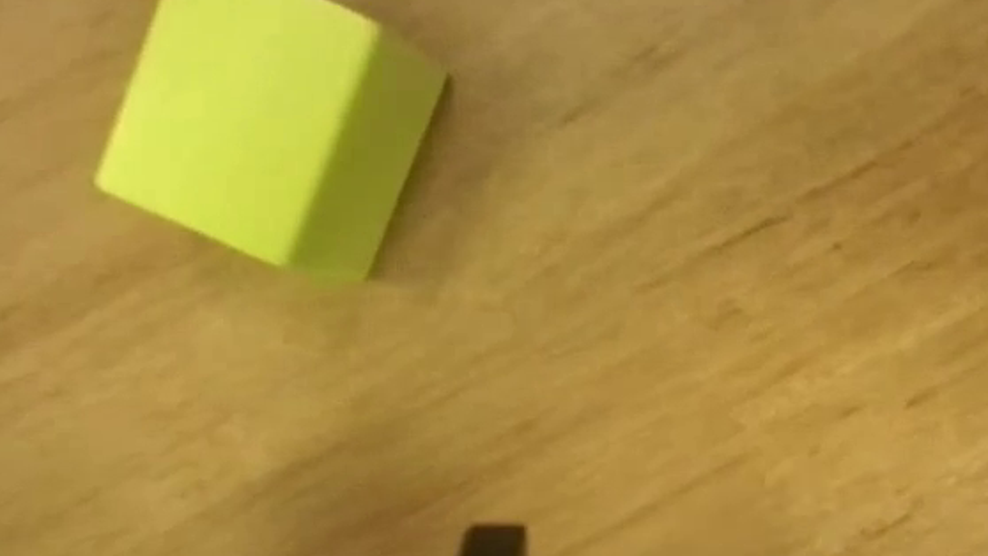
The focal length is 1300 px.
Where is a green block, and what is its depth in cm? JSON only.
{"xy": [280, 94], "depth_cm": 16.7}
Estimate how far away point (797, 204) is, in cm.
19.6
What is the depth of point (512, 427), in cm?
20.2
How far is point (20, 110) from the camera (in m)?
0.197
